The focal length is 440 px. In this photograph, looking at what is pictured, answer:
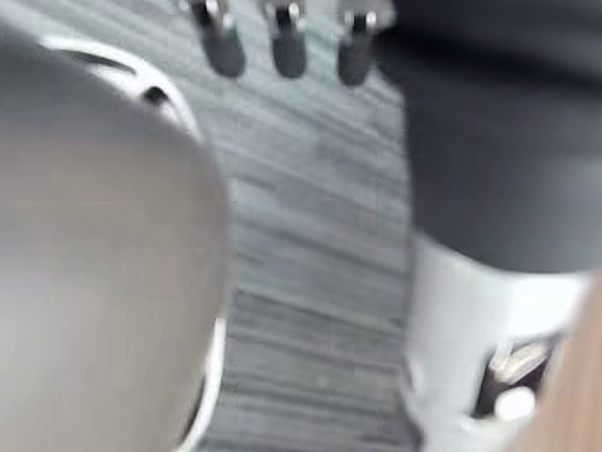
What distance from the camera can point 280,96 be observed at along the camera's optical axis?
25.55 inches

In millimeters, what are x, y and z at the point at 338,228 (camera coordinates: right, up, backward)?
(59, -1, -679)

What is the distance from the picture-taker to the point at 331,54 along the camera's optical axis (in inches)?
26.80

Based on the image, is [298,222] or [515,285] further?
[298,222]

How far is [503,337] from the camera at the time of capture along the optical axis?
0.086 metres

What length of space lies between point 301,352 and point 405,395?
0.556 metres

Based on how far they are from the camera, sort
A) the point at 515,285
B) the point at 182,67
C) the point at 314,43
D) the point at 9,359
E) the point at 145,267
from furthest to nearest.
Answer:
the point at 314,43 → the point at 182,67 → the point at 145,267 → the point at 9,359 → the point at 515,285

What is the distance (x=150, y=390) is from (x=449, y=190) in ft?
0.274

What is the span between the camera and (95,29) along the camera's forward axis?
0.561 m

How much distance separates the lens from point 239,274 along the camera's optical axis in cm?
62.3

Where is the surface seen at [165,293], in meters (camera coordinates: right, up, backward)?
(-0.032, -0.015, -0.109)

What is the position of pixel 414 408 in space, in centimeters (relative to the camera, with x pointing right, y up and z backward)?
(2.9, -4.6, -11.3)

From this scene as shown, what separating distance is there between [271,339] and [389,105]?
1.355 feet

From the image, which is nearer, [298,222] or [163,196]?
[163,196]

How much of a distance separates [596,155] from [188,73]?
0.619 meters

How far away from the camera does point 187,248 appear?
0.118 m

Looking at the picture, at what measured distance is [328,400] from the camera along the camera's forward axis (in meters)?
0.668

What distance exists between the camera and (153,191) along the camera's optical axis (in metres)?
0.109

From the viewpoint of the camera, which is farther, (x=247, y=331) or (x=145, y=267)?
(x=247, y=331)

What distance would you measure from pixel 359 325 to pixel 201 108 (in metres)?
0.394

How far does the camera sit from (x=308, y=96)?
2.182 ft

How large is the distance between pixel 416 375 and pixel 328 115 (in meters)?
0.608

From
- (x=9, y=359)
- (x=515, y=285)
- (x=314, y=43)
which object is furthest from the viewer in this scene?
(x=314, y=43)
